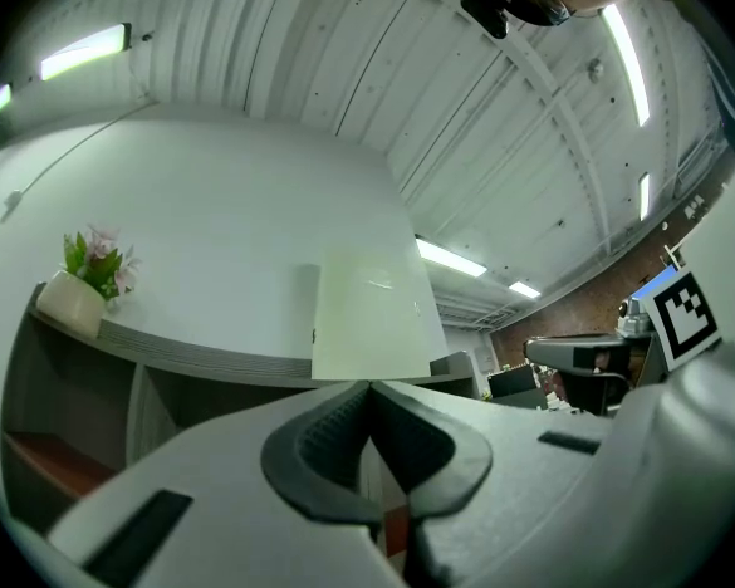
Operator: Check whether the distance from the camera to pixel x=449, y=170 exceeds 1m. (Y/N)
Robot: Y
Operator: From where this photo was taken, how far away is pixel x=495, y=241? Roughly is fine. Reply in plain English.
Robot: By my estimate, pixel x=495, y=241 is 2.3m from the camera.
Operator: How far away from the viewer does pixel x=473, y=168 sit? Roughly is fine. Reply in plain English.
Robot: The camera is separated from pixel x=473, y=168 by 1.5m.
Operator: Determine whether pixel x=228, y=290 is positioned farther from the camera than pixel x=329, y=132. (Y/N)
Robot: N
Operator: Could you figure out which of pixel x=518, y=223 and pixel x=493, y=289 is farther away? Reply in plain English.
Robot: Of pixel x=518, y=223 and pixel x=493, y=289, the camera is farther from pixel x=493, y=289.
